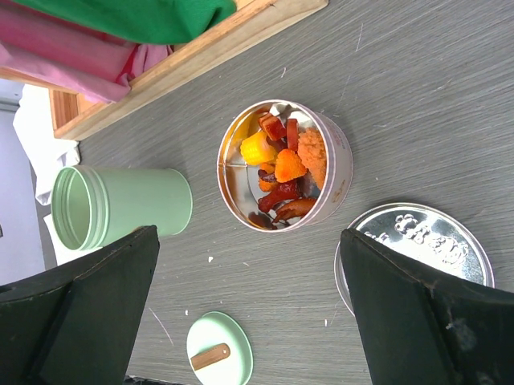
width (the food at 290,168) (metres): 0.028
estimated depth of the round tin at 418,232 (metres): 0.299
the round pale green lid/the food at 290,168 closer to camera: food
